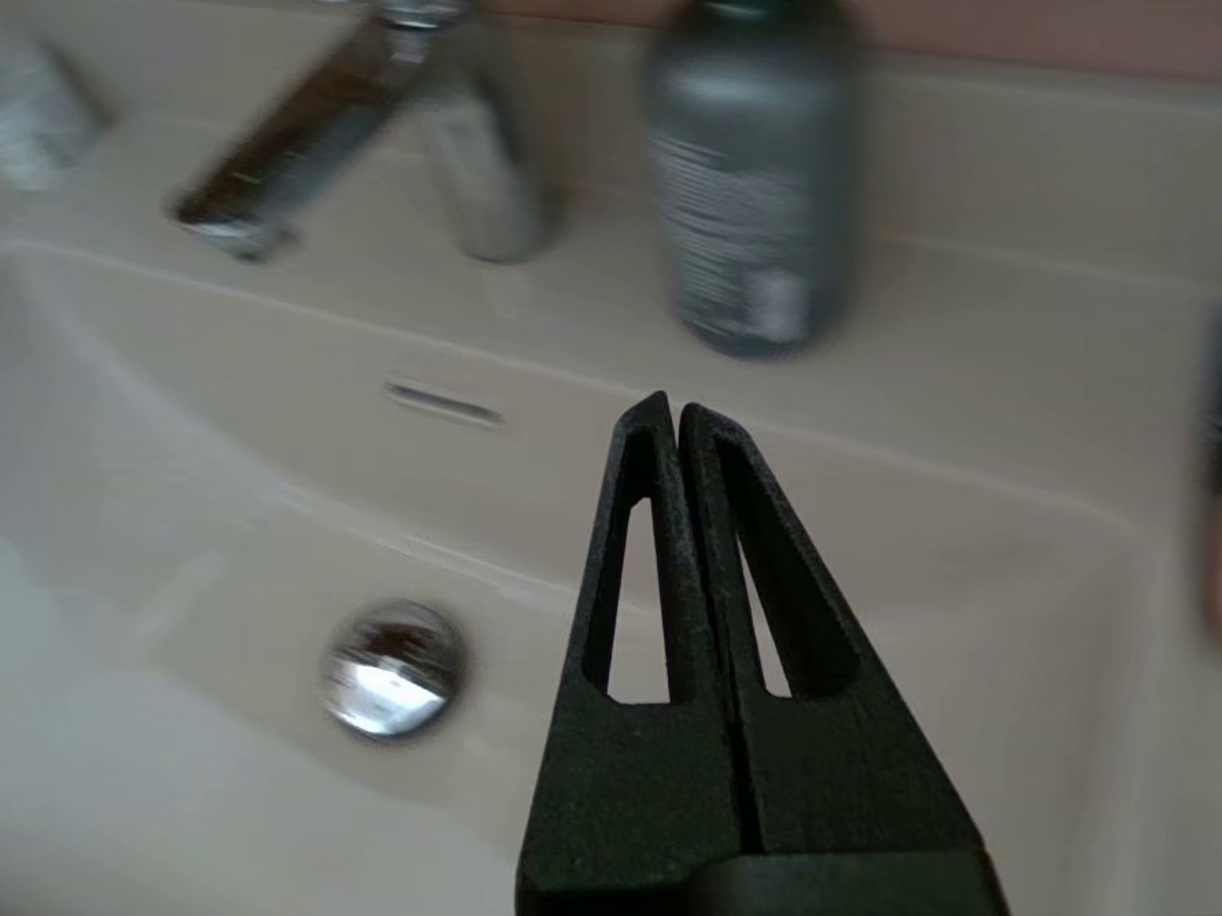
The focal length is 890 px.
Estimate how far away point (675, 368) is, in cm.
36.0
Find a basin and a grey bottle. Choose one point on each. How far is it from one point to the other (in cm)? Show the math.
Basin: pixel (151, 466), depth ≈ 51.6 cm
Grey bottle: pixel (755, 58), depth ≈ 26.1 cm
Difference in the image plane ≈ 33.8 cm
Depth difference = 51.6 - 26.1 = 25.5 cm
Distance = √(difference in the image plane² + depth difference²) = √(33.8² + 25.5²) = 42.3 cm
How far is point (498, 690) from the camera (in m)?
0.418
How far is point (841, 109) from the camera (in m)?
0.265
